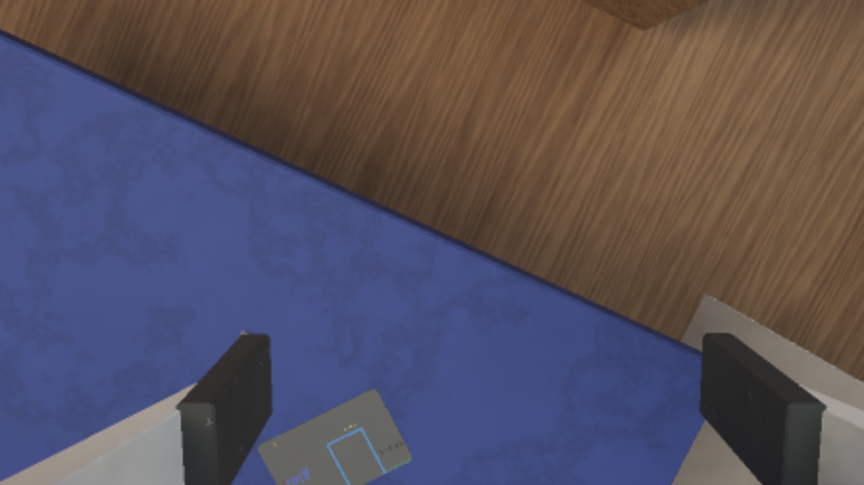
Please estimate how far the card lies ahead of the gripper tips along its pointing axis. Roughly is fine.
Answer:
~9 inches
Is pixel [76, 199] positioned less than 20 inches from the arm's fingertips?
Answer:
yes
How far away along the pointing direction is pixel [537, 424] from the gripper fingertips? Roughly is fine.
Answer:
~9 inches
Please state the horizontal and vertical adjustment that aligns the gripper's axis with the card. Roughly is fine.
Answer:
left 3 inches and down 6 inches
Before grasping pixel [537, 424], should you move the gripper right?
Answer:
yes
